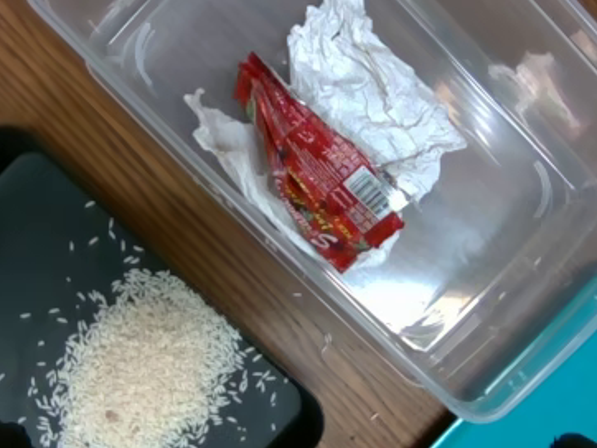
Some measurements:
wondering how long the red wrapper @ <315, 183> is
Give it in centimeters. Around 12.9 centimeters.
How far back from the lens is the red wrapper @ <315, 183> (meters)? Around 0.312 meters.
